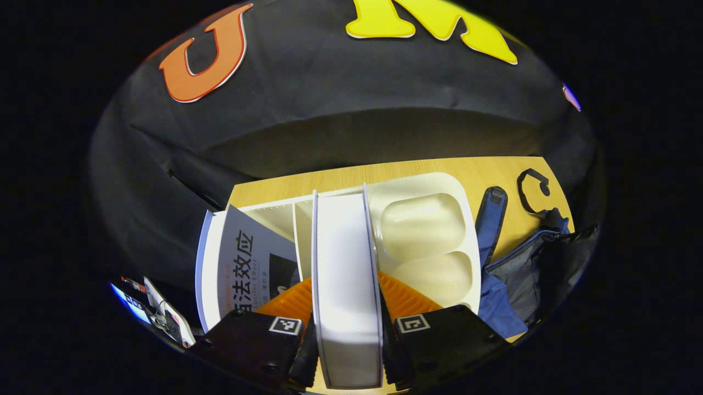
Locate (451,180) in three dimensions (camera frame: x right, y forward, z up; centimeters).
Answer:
(10.6, 15.9, 2.3)

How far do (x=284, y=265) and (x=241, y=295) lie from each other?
77 mm

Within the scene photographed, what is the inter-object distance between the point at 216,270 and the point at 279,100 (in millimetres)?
319

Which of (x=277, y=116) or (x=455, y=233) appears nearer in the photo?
(x=455, y=233)

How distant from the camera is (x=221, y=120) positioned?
269mm

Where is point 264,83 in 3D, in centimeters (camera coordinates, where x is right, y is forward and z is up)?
(-15.5, 21.8, 24.0)

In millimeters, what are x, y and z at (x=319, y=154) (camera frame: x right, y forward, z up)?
(-72, 388, 119)

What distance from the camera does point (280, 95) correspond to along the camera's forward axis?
0.245 m

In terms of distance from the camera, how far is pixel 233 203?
1.475 ft

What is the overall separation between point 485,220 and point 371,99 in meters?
0.349

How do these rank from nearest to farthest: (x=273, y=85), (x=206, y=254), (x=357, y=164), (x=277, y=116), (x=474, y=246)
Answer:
(x=206, y=254) → (x=474, y=246) → (x=273, y=85) → (x=277, y=116) → (x=357, y=164)

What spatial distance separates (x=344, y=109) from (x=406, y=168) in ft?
0.705

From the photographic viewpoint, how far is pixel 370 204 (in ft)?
0.556

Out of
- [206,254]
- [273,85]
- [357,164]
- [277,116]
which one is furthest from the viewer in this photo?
[357,164]

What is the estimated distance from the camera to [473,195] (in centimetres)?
32.8

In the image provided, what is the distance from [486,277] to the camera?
199 mm

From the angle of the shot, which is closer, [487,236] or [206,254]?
[206,254]

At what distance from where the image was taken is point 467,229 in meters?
0.143

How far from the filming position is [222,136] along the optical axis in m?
0.308

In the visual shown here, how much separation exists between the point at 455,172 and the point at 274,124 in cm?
42.7

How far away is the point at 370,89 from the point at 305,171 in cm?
28.6

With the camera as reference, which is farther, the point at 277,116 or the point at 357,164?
the point at 357,164

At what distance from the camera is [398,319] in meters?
0.063
